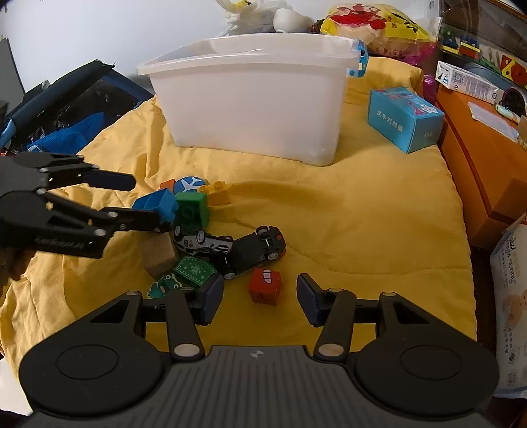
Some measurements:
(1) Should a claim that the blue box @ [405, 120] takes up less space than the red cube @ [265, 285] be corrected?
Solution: yes
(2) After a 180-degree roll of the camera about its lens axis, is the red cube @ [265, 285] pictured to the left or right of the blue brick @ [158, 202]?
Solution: left
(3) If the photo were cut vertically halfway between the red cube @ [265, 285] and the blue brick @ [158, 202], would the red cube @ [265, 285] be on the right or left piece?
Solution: right
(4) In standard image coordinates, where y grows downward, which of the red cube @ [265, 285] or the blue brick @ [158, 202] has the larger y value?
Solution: the red cube
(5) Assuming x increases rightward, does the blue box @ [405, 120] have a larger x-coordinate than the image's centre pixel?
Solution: yes
